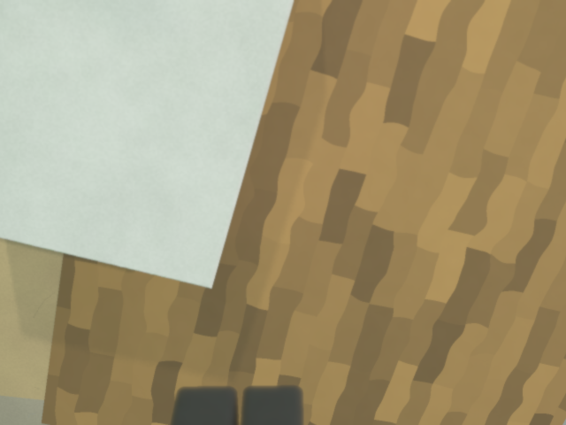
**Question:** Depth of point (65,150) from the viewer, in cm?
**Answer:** 19.4 centimeters.

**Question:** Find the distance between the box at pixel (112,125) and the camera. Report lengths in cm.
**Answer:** 19.1 centimeters.

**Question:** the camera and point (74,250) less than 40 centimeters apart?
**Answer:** Yes.

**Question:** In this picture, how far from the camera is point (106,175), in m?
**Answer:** 0.197 meters.

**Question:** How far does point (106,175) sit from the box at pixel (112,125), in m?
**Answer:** 0.016 meters.

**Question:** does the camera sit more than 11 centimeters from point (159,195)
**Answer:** Yes.

